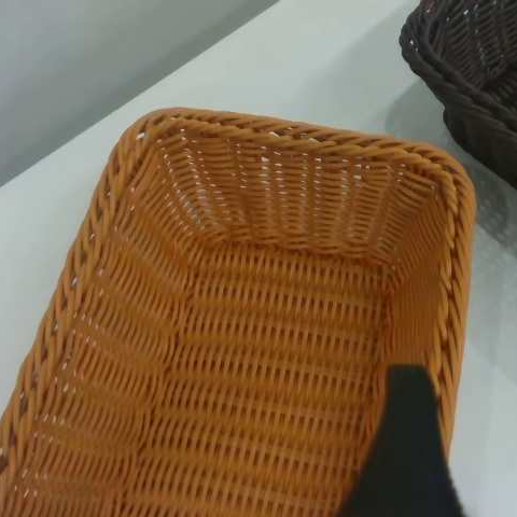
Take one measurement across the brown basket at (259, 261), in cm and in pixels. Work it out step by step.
Real span: about 19.8 cm
Edges: (48, 309), (462, 346)
Apparent span = sqrt((462 - 48)^2 + (346 - 309)^2) = 416 px
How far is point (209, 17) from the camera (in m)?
0.546
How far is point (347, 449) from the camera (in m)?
0.358
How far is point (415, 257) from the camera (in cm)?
37.3
